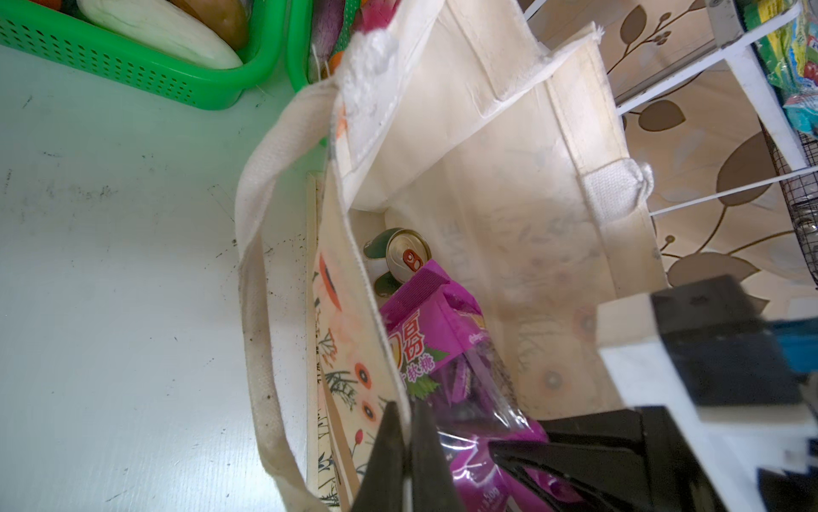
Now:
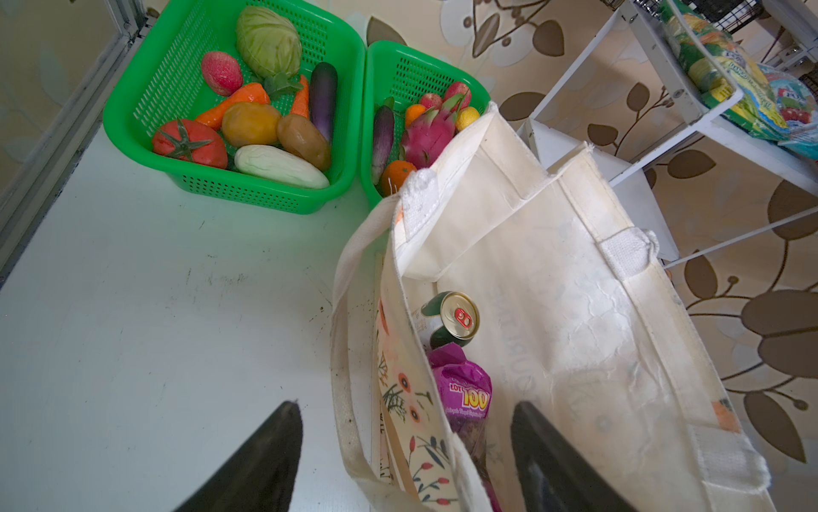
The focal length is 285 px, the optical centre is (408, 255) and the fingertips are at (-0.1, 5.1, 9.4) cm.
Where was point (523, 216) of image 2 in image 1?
[493, 133]
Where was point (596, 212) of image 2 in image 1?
[586, 134]
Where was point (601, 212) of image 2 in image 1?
[593, 134]
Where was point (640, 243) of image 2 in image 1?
[630, 180]
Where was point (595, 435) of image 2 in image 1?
[543, 391]
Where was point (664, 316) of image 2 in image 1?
[637, 271]
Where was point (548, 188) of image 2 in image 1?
[532, 92]
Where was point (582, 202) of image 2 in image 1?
[572, 117]
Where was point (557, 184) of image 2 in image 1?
[543, 89]
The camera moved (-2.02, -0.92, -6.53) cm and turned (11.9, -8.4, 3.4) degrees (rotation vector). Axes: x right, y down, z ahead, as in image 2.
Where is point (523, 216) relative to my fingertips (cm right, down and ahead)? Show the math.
Match in image 1: (493, 133)
Lens distortion: small, but non-square pixels can throw off triangulation
Estimated depth ~ 29.9 cm
Right of the camera ~ 12.1 cm
Down from the camera ~ -3.9 cm
Offset = (right, down, depth) - fingertips = (12.1, -3.9, 29.9) - (-0.1, 5.1, 9.4) = (12.2, -9.0, 20.5) cm
Between the fingers? no
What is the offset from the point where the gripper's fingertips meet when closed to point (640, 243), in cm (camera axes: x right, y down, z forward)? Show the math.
Match in image 1: (630, 180)
Lens distortion: small
Corrected for the turn = (630, 180) rotated by (-11.9, 8.4, -3.4) degrees = (691, 220)
Parallax in x = 691 - 640 = 51 px
Pixels from centre = 691 - 408 = 283 px
Depth = (focal length * move right - pixels from centre * move ahead) / parallax = (285 * (-2.02) - 283 * (-6.53)) / 51 = (-575.7 - (-1847.99)) / 51 = 1272.29 / 51 = 24.9 cm
Right of the camera = (x - centre x) * depth / focal length = (640 - 408) * 24.9 / 285 = 20.3 cm
Down from the camera = (y - centre y) * depth / focal length = (243 - 255) * 24.9 / 285 = -1.0 cm
Offset = (right, down, depth) - fingertips = (20.3, -1.0, 24.9) - (-0.1, 5.1, 9.4) = (20.4, -6.1, 15.5) cm
Between the fingers? no
